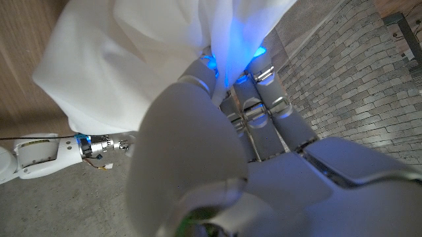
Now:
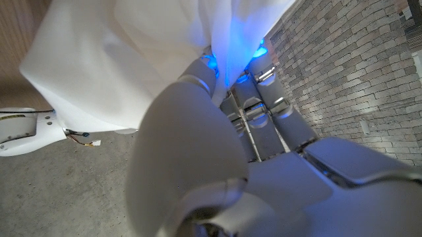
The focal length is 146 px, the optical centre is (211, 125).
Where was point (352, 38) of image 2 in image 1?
[357, 74]
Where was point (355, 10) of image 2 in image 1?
[358, 51]
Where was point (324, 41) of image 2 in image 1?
[330, 76]
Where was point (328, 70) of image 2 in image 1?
[336, 102]
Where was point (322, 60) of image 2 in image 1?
[329, 93]
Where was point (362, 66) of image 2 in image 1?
[370, 100]
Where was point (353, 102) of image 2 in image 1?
[364, 134]
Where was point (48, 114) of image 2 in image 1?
[69, 140]
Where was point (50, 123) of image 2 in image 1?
[70, 148]
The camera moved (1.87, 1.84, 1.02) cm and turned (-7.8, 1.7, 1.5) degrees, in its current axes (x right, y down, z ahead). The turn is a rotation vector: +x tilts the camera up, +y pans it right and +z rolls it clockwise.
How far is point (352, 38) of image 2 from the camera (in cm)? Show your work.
Match in image 1: (357, 74)
Lens distortion: small, but non-square pixels can throw off triangulation
Estimated depth ≈ 41.7 cm
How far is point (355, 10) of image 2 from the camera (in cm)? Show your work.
Match in image 1: (358, 51)
Lens distortion: small, but non-square pixels can throw off triangulation
Estimated depth ≈ 39.7 cm
